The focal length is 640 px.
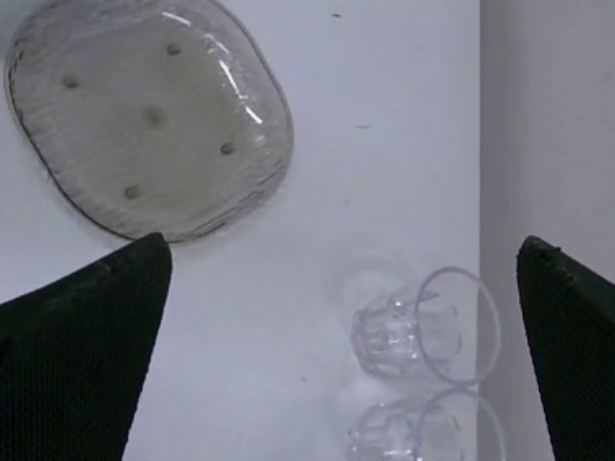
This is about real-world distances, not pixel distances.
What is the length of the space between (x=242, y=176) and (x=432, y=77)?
7.54 inches

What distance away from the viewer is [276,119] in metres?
0.39

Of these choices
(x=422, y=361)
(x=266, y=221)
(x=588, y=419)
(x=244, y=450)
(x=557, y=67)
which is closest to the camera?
(x=588, y=419)

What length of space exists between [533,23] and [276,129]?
260mm

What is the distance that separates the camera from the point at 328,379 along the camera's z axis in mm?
377

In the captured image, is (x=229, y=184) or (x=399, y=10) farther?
(x=399, y=10)

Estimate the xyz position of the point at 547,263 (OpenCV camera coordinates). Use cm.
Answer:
(4.7, 0.7, 12.2)

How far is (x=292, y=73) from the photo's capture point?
1.342ft

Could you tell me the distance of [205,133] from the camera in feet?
1.20

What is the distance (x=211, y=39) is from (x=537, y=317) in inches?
12.00

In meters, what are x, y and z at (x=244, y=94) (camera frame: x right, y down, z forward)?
(-0.038, -0.083, 0.386)

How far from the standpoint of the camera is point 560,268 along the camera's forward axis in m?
0.12

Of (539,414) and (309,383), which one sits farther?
(539,414)

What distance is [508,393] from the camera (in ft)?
1.42

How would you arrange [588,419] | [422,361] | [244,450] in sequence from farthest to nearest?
[422,361], [244,450], [588,419]

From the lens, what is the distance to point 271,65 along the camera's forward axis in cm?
40.1

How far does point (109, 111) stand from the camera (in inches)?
13.41

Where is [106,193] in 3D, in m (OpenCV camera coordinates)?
(-0.101, -0.019, 0.331)

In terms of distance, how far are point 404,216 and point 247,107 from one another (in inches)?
5.13

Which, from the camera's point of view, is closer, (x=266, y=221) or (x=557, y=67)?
(x=266, y=221)

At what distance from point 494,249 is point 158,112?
0.27 m

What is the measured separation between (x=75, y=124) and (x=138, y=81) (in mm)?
43

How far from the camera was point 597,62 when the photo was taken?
1.435ft
